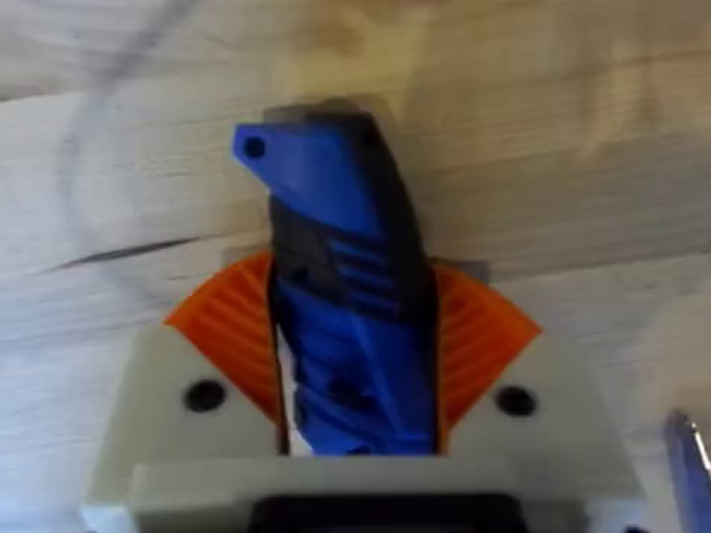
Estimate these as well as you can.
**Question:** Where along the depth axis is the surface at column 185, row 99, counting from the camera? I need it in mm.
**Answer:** 185 millimetres

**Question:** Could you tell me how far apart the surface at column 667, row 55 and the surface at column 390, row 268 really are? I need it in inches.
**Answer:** 5 inches

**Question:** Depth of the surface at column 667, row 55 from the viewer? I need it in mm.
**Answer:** 180 millimetres

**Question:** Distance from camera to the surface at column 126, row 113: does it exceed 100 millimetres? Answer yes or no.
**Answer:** yes

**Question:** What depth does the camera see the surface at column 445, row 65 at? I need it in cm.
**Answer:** 18 centimetres

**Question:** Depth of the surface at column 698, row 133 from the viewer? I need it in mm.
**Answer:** 189 millimetres

